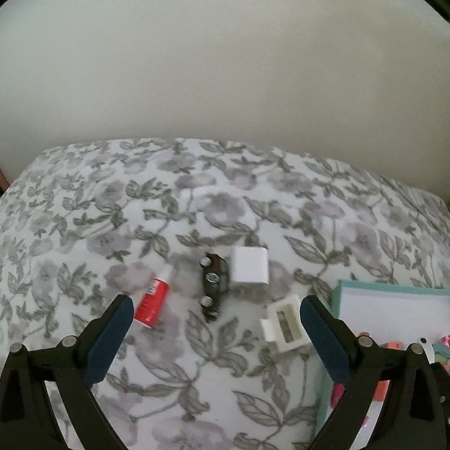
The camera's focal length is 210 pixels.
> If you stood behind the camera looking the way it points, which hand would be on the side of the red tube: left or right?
Left
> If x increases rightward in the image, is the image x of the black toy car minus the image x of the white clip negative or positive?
Negative
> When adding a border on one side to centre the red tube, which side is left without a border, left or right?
Right
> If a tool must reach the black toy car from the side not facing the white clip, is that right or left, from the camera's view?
Left
